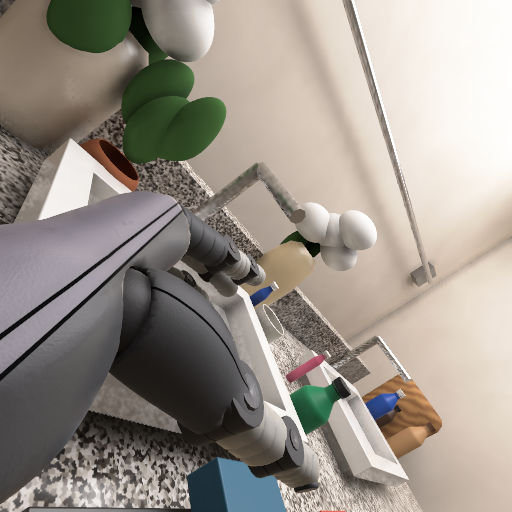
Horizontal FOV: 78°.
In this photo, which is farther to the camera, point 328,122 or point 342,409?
point 328,122

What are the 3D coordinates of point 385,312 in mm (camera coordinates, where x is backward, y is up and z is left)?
(-2027, -365, -837)

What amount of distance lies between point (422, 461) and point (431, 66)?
1754 mm

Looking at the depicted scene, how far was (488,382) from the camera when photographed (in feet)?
5.229

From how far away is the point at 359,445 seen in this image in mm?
743

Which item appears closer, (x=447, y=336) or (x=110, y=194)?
(x=110, y=194)

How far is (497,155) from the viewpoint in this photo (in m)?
1.451

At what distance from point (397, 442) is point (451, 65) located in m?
1.373

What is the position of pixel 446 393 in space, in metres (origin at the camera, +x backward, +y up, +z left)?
(-1.659, -0.727, -1.007)

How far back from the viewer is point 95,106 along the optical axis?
46.1 cm

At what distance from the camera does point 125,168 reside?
20.85 inches

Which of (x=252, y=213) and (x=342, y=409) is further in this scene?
(x=252, y=213)

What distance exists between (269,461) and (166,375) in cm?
5.7

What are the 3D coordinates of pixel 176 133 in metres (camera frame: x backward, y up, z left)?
(-0.455, 0.178, 0.115)

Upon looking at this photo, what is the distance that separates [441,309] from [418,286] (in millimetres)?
219

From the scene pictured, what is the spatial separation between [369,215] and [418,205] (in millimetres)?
268

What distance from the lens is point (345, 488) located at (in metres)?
0.713

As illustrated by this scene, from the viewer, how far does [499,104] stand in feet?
4.175

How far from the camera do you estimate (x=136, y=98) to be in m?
0.451

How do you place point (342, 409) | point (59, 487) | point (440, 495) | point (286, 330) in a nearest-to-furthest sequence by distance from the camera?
point (59, 487) → point (342, 409) → point (286, 330) → point (440, 495)

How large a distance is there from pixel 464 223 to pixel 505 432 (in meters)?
1.026

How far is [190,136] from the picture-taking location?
1.513 ft

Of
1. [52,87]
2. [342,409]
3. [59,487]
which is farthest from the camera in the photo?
[342,409]
